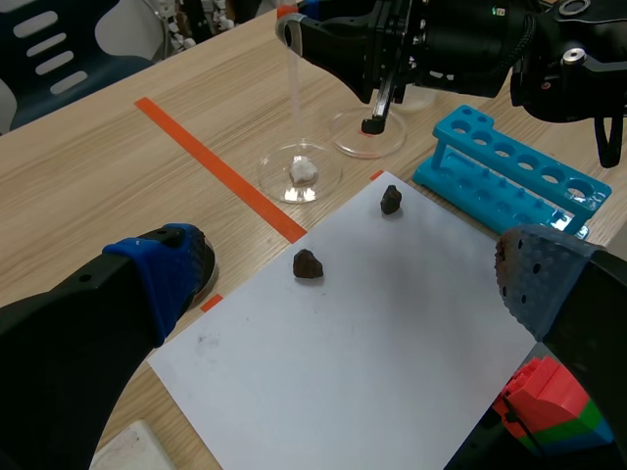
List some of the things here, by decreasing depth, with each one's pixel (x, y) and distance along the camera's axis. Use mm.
dark blue chair: [73, 30], 991 mm
clear glass petri dish: [346, 133], 462 mm
white rock: [303, 171], 414 mm
clear glass petri dish: [304, 171], 414 mm
dark brown rock: [391, 201], 379 mm
blue test tube rack: [504, 183], 377 mm
dark brown rock: [305, 266], 338 mm
white paper sheet: [381, 337], 315 mm
red plastic block: [544, 394], 260 mm

